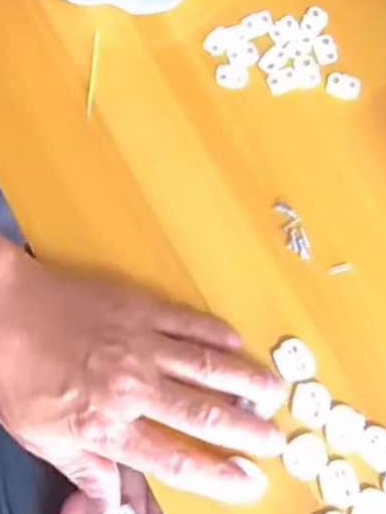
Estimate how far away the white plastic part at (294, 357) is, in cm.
36.8
